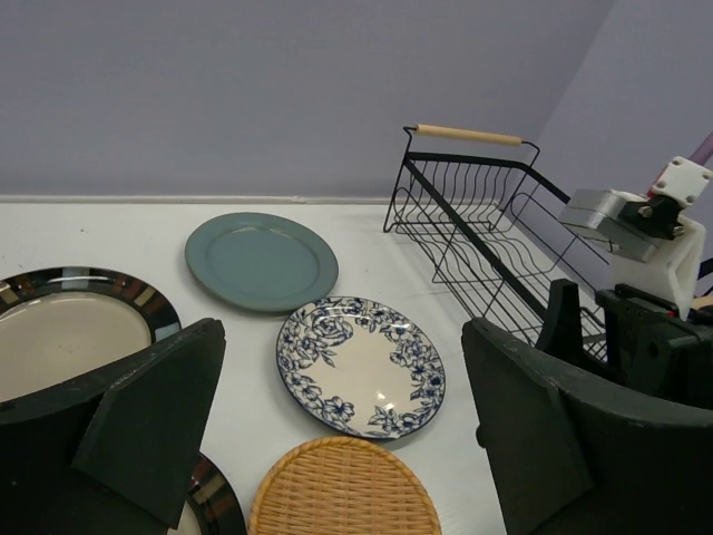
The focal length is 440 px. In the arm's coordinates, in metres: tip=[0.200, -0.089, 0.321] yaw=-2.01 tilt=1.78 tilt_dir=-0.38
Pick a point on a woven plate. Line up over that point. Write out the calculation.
Woven plate: at (338, 485)
Spot straight below the gripper: below the image
Gap right in the image ≈ 0.072 m
Gap up in the image ≈ 0.094 m
Image right, in the arm's axes = (cos(yaw), sin(yaw)) = (cos(-2.01), sin(-2.01)) = (-0.425, -0.905)
Image up, in the arm's axes = (-sin(yaw), cos(yaw)) = (0.905, -0.425)
Move = gap right * image right + gap up * image up = 0.072 * (-0.425, -0.905) + 0.094 * (0.905, -0.425) = (0.054, -0.105) m
Target = tip + move = (0.200, -0.089) + (0.054, -0.105) = (0.254, -0.194) m
Distance to move = sqrt(0.054^2 + (-0.105)^2) = 0.118 m
Lined up already (within 0.02 m)? 0.118 >= 0.02, so no
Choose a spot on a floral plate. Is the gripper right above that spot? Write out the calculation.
Floral plate: at (358, 362)
Spot straight below the gripper: below the image
Gap right in the image ≈ 0.093 m
Gap up in the image ≈ 0.255 m
Image right, in the arm's axes = (cos(yaw), sin(yaw)) = (cos(-2.01), sin(-2.01)) = (-0.425, -0.905)
Image up, in the arm's axes = (-sin(yaw), cos(yaw)) = (0.905, -0.425)
Move = gap right * image right + gap up * image up = 0.093 * (-0.425, -0.905) + 0.255 * (0.905, -0.425) = (0.191, -0.193) m
Target = tip + move = (0.200, -0.089) + (0.191, -0.193) = (0.391, -0.282) m
Distance to move = sqrt(0.191^2 + (-0.193)^2) = 0.272 m
Lined up (within 0.02 m)? 0.272 >= 0.02, so no
